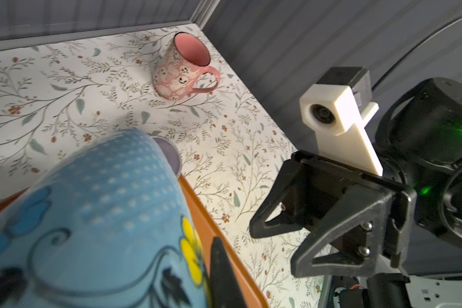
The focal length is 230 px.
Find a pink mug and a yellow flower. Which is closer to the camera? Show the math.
Pink mug: pixel (182, 67), depth ≈ 44.4 cm
Yellow flower: pixel (189, 242), depth ≈ 7.1 cm
Compare the depths: 7.1 < 44.4
Answer: yellow flower
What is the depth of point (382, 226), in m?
0.168
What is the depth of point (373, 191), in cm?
17.0
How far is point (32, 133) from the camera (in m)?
0.338
